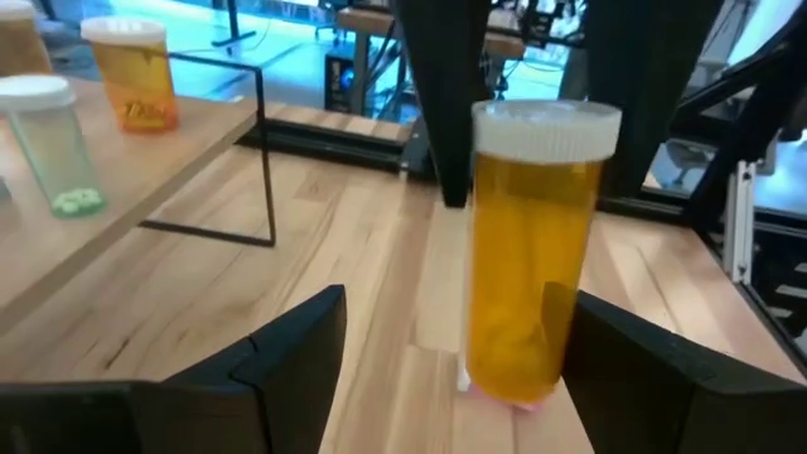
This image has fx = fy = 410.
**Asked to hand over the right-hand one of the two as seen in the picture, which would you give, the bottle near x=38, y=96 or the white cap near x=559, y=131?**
The white cap.

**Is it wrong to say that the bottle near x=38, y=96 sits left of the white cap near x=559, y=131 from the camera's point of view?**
No.

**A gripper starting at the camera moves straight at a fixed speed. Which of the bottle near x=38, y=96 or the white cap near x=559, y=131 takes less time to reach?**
The white cap.

